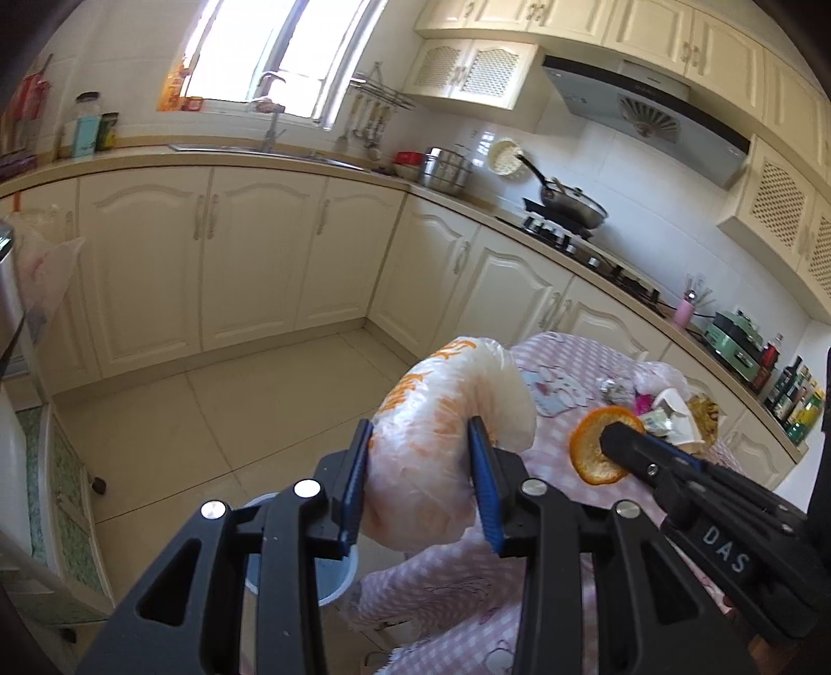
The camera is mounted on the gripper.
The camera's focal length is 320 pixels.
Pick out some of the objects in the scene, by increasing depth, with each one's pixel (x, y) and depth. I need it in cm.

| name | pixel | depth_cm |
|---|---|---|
| metal faucet | [264, 103] | 94.3 |
| pink utensil holder | [682, 317] | 104.7 |
| frying pan | [572, 203] | 110.8 |
| gas stove | [547, 227] | 124.3 |
| stainless steel pot | [444, 171] | 152.6 |

